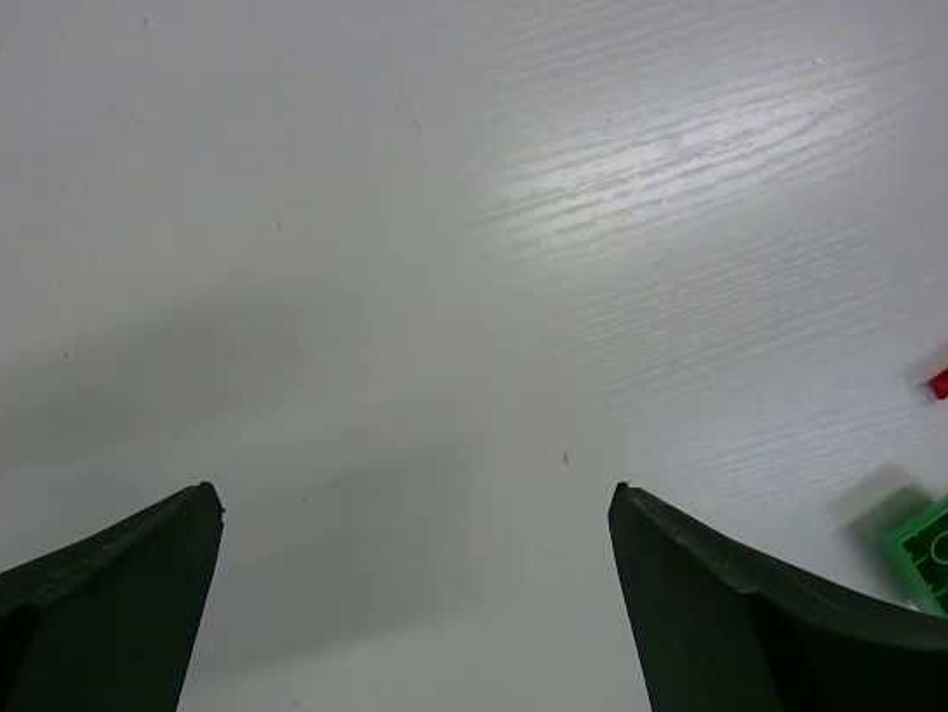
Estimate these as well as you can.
Question: What's the distance from my viewpoint to the small green brick?
Answer: About 25.2 cm

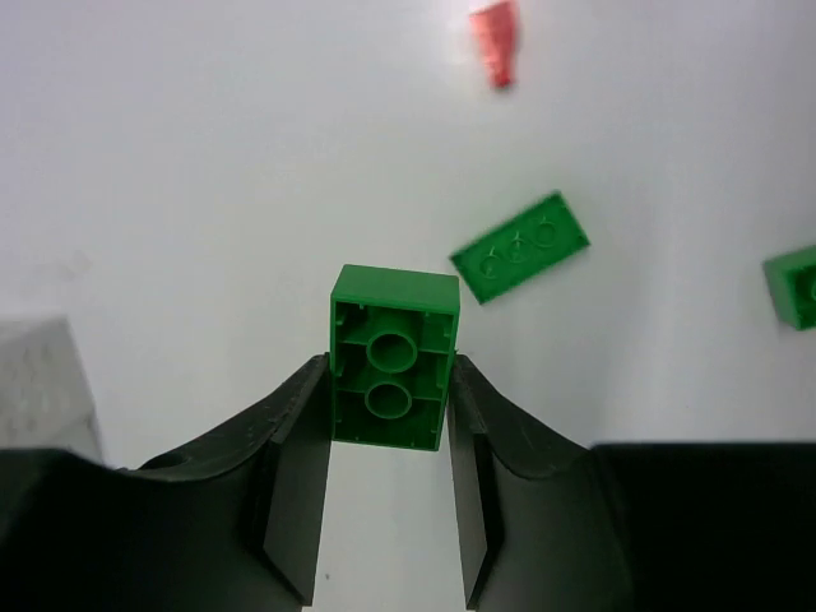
Question: What's the distance from my viewpoint to the small green brick at (788, 273)?
Answer: About 22.5 cm

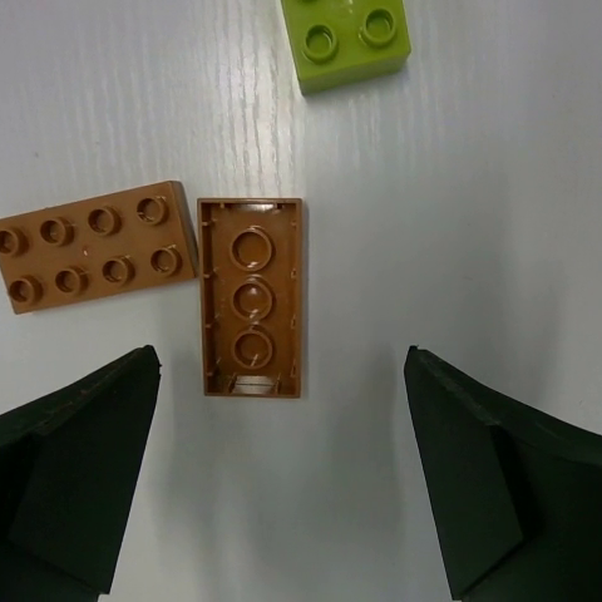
Question: What's the distance from my viewpoint to the lime green lego at (345, 40)?
Answer: About 13.1 cm

